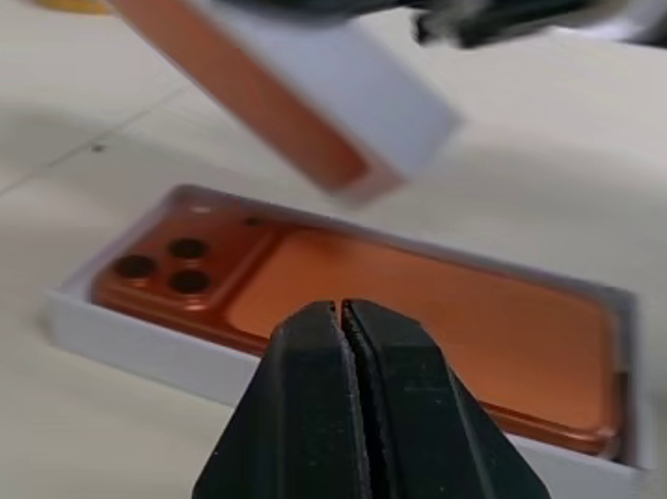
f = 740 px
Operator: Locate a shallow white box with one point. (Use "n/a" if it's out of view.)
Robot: (x=140, y=341)
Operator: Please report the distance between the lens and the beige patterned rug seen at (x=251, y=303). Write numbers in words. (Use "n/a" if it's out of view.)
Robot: n/a
